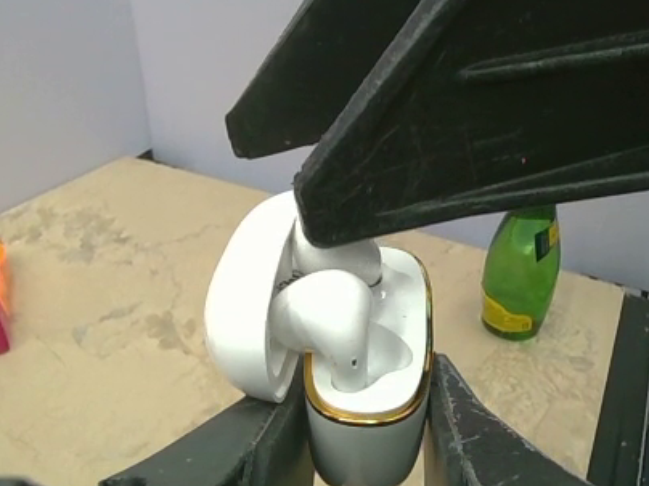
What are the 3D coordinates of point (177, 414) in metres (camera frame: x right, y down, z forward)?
(-0.115, 0.136, 0.507)

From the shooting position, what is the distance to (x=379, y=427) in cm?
10.1

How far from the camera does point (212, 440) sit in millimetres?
91

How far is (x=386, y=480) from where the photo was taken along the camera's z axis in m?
0.11

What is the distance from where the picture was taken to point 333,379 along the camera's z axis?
10.6 cm

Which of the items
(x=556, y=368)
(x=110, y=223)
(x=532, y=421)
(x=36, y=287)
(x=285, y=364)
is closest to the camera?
(x=285, y=364)

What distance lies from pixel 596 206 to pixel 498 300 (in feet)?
0.72

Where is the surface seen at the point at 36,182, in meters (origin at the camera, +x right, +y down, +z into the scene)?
(-0.355, -0.075, 0.828)

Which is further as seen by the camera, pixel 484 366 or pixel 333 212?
pixel 484 366

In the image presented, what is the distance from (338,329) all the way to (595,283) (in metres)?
0.64

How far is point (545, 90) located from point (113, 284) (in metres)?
0.61

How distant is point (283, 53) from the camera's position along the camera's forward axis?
0.18 m

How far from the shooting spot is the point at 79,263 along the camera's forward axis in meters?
0.70

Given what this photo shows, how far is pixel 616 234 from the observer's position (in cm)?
68.9

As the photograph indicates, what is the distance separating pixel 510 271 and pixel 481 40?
1.530 ft

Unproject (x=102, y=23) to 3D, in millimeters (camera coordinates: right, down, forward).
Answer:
(-283, -283, 856)

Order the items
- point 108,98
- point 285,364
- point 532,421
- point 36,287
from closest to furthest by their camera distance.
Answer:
point 285,364, point 532,421, point 36,287, point 108,98

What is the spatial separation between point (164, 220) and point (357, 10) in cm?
62.9

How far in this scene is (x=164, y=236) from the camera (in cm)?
74.9

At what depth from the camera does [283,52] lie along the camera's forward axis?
0.18 metres

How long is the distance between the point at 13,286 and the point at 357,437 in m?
0.64

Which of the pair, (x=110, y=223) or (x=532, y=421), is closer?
(x=532, y=421)

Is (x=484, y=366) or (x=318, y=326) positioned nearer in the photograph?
(x=318, y=326)
